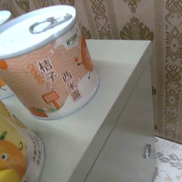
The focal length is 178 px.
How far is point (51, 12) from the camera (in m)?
0.145
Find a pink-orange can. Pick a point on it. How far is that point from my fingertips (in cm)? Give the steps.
Where the fingertips would meet: at (108, 176), depth ≈ 9.3 cm
Pink-orange can: at (41, 68), depth ≈ 11.6 cm
Forward = object depth - fingertip depth = 11.6 - 9.3 = 2.3 cm
Right of the fingertips ≈ -4.3 cm
Down from the fingertips ≈ -6.2 cm
Distance = √(forward² + right² + down²) = √(2.3² + (-4.3)² + (-6.2)²) = 7.9 cm
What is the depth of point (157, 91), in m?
0.409
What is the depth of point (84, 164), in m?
0.123
